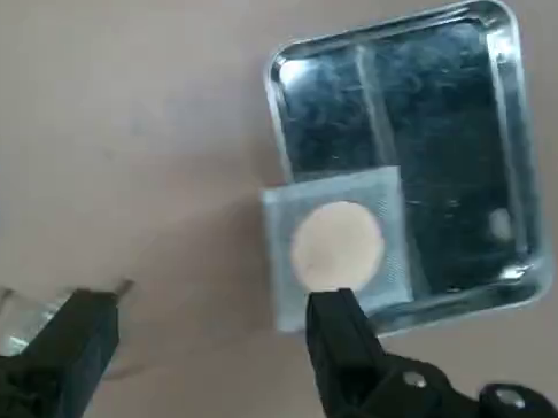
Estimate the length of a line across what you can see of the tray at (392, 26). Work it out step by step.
True span ≈ 26.1 cm
Opposite edges: (383, 21), (447, 317)
Span in pixels = √((447 − 383)² + (317 − 21)²) = 303 px
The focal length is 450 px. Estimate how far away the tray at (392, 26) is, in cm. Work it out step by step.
Distance from the camera = focal length × true span / span in pixels = 450 × 26.1 / 303 = 38.8 cm
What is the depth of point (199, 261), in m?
0.40
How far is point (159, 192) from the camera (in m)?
0.39
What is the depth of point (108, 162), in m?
0.39
